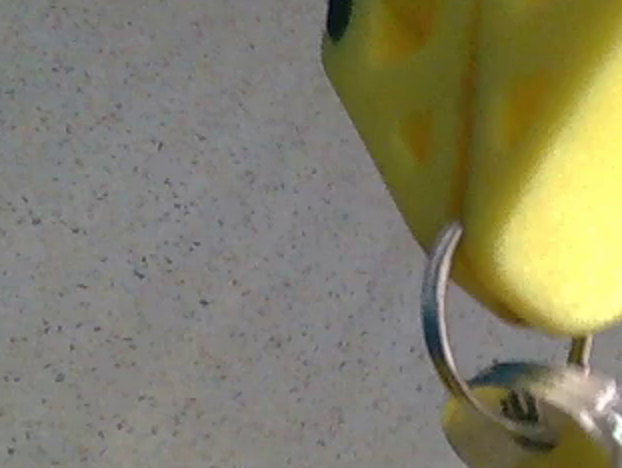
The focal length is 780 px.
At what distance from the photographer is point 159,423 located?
310 millimetres

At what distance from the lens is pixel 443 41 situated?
73 mm

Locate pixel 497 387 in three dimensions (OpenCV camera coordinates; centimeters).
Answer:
(1.9, 1.5, 7.6)

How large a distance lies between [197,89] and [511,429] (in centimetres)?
40.0

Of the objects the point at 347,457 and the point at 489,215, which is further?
the point at 347,457

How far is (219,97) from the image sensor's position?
0.454m

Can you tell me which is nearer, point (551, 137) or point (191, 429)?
point (551, 137)

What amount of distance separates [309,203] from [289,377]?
0.360ft

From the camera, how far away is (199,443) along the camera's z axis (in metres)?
0.309

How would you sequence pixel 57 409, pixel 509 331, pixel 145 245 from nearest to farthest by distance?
pixel 57 409 < pixel 145 245 < pixel 509 331

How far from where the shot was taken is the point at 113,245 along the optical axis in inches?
14.32

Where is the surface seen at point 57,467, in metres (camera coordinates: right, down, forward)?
(-0.094, 0.087, 0.288)

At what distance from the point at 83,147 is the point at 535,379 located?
35.6cm

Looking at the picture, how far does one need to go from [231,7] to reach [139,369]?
27.9 cm

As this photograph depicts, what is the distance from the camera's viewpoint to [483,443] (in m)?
0.078

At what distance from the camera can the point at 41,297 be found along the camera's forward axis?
1.099 ft

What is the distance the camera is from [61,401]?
306 millimetres

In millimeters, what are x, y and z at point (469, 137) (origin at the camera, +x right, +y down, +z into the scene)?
(14, -8, 67)

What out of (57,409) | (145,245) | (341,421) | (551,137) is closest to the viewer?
(551,137)

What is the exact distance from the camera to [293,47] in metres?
0.507

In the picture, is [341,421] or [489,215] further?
[341,421]

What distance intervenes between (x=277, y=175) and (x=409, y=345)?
0.119 metres
